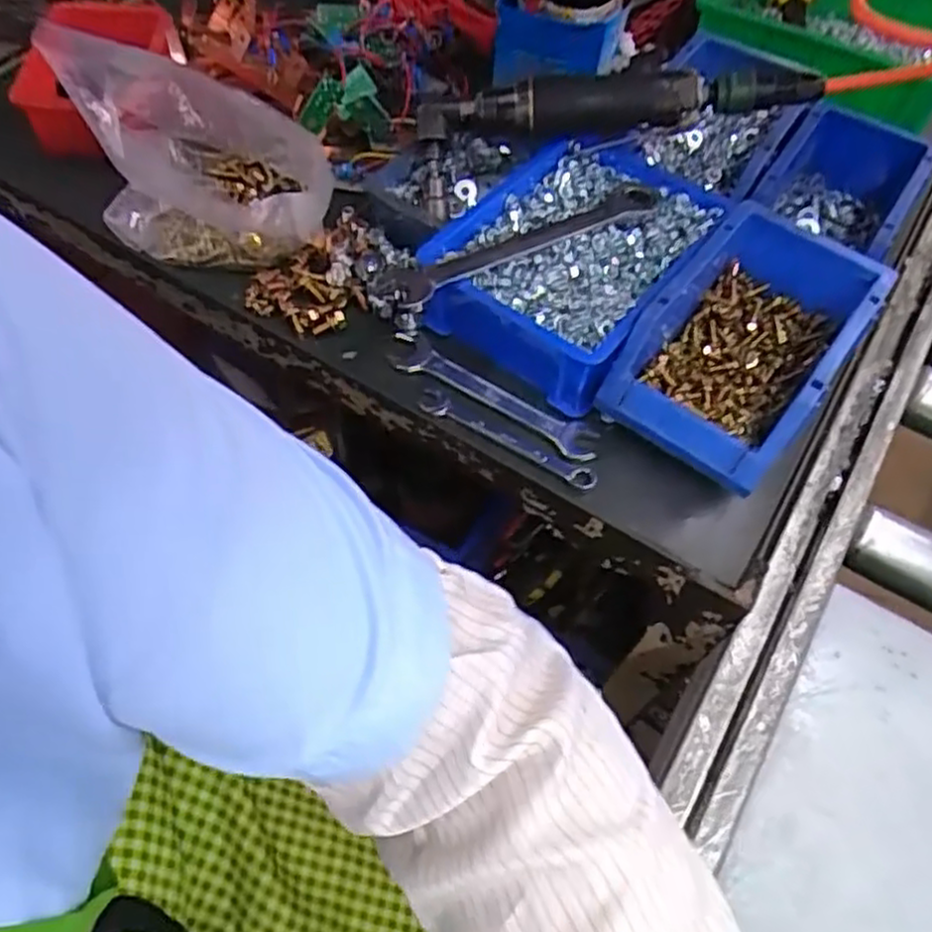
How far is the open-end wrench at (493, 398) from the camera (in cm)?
51.0
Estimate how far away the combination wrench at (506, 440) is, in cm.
49.0
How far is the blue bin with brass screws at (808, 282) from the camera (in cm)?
49.6
